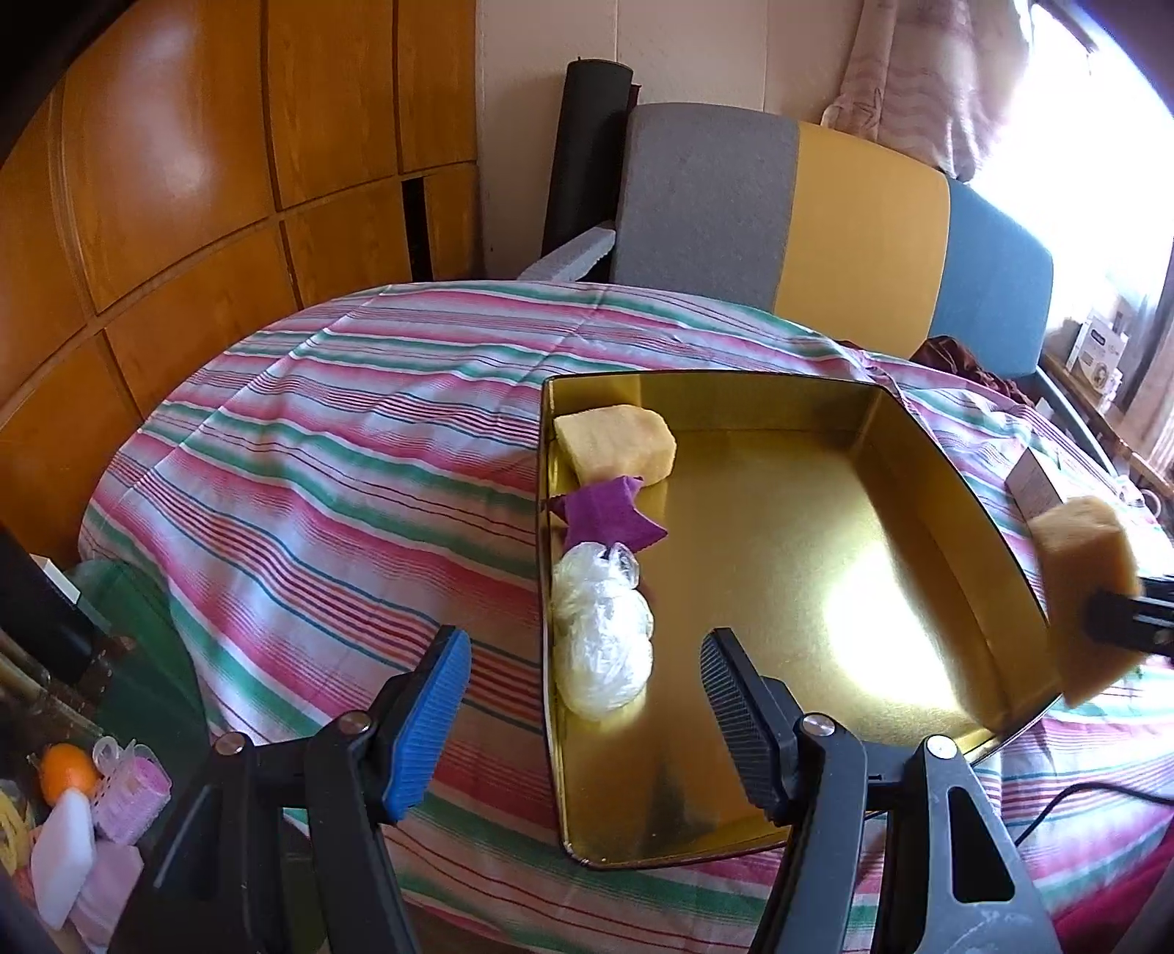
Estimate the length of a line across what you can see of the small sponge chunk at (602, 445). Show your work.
True size ≈ 7.0 cm
Endpoints: (560, 445), (675, 445)
Apparent size = 675 - 560 = 115 px
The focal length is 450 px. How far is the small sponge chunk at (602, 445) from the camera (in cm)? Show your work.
Distance = focal length × true size / apparent size = 450 × 7.0 / 115 = 27.4 cm
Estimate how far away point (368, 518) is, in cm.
26.9
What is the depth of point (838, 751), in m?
0.064
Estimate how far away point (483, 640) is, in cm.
21.4
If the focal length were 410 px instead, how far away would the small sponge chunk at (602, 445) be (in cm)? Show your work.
Distance = focal length × true size / apparent size = 410 × 7.0 / 115 = 25.0 cm
